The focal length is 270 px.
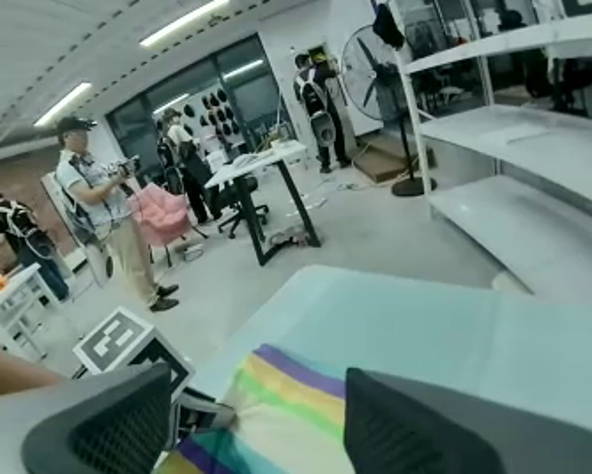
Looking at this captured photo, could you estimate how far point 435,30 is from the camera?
3828 millimetres

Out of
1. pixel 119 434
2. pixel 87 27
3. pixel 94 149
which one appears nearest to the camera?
pixel 119 434

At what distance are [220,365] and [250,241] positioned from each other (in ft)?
7.245

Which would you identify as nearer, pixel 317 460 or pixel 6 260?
pixel 317 460

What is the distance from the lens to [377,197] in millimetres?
2520

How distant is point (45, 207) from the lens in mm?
3588

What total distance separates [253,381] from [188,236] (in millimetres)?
3313

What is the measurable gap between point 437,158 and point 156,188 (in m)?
3.254

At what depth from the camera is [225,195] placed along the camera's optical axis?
2.658 m

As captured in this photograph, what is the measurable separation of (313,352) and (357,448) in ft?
1.048

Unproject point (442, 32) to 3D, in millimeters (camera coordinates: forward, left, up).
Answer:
(3845, -2690, 3545)

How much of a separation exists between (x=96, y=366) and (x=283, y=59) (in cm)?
492.4

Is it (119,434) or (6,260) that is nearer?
(119,434)

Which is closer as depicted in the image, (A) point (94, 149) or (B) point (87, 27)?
(B) point (87, 27)

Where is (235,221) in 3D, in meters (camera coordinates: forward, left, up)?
(2.946, 0.673, 0.172)

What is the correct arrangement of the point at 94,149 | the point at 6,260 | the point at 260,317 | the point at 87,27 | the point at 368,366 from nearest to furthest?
the point at 368,366 → the point at 260,317 → the point at 87,27 → the point at 6,260 → the point at 94,149

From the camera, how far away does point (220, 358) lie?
42.0 cm

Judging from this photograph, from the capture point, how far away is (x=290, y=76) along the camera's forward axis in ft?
13.449

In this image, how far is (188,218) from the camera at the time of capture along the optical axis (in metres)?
2.882

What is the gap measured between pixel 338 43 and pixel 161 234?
13.090 feet

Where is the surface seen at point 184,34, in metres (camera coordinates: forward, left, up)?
(3.555, 1.730, 3.385)

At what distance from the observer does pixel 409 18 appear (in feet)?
12.474

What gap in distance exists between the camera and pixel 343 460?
0.232 meters
